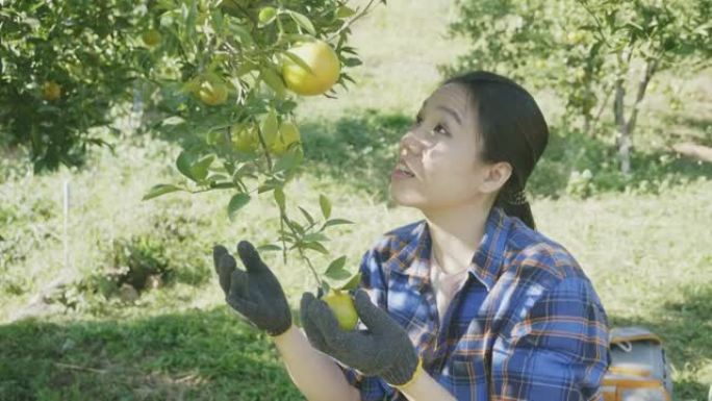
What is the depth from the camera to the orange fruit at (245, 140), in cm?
122.2
